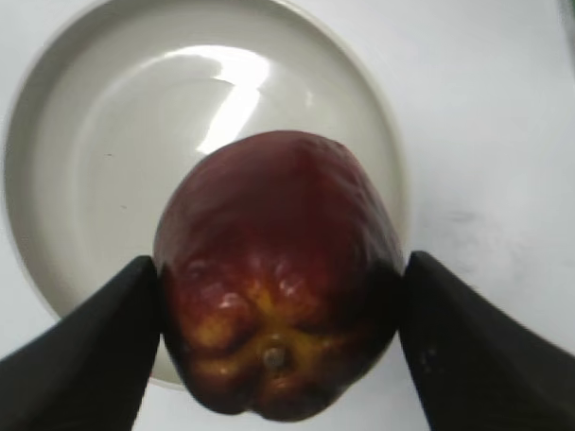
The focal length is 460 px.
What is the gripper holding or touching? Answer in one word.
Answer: Fruit
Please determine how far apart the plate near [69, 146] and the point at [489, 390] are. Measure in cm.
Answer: 22.1
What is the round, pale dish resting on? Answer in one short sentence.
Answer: The dish is resting on a whitish surface.
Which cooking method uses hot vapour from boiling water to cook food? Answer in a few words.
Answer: Steaming
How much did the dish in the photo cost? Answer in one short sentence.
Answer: The photo can't show how much the dish cost.
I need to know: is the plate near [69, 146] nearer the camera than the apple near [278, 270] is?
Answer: no
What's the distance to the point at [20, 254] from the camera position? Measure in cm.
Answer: 24.2
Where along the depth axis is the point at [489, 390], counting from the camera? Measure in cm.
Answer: 7.4
